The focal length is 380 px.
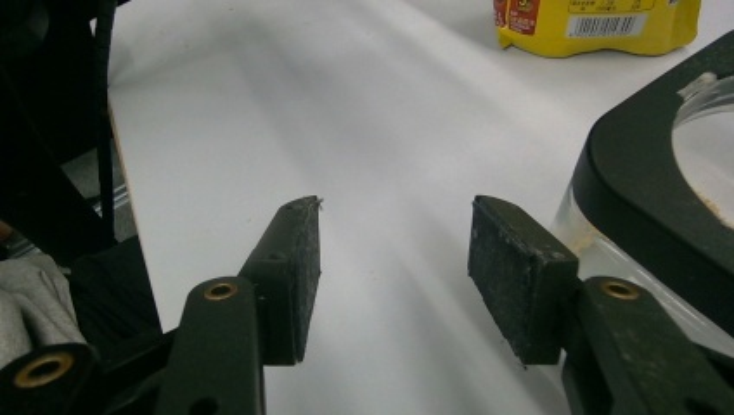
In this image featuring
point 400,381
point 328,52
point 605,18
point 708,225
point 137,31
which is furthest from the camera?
point 137,31

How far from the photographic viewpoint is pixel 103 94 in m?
0.298

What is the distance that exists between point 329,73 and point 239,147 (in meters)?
0.077

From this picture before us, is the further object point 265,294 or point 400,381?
point 400,381

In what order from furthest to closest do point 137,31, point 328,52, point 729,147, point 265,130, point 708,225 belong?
point 137,31 → point 328,52 → point 265,130 → point 729,147 → point 708,225

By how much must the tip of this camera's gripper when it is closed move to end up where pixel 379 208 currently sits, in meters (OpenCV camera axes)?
(-0.002, -0.006, 0.073)

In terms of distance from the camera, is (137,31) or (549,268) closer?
(549,268)

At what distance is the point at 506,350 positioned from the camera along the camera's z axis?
0.140 m

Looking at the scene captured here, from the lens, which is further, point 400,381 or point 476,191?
point 476,191

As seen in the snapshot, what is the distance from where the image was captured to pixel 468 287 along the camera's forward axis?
0.509 ft

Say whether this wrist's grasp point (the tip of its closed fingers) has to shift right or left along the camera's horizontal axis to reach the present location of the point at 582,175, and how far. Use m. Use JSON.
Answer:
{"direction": "right", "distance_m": 0.040}

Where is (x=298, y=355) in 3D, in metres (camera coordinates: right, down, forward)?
(-0.014, 0.031, 0.079)

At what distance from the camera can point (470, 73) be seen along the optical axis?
22.3 cm

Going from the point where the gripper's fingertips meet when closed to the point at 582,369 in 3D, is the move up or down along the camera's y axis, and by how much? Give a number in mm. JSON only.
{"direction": "down", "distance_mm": 21}

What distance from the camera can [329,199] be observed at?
194 millimetres

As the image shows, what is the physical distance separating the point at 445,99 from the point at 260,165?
11.3 centimetres

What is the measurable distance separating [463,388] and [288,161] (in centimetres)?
14.4

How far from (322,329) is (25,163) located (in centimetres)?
33.4

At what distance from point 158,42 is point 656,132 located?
1.189 ft

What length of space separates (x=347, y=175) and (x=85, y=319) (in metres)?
0.202

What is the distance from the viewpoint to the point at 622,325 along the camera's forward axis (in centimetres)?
5.7

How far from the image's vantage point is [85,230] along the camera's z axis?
39.1 centimetres

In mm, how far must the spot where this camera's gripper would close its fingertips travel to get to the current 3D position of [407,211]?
69

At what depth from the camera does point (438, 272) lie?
6.35 inches

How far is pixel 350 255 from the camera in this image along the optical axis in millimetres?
174

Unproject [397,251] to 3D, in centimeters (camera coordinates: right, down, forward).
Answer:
(1.4, 2.0, 17.1)

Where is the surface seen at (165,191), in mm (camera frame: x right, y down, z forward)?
(-119, -10, 223)
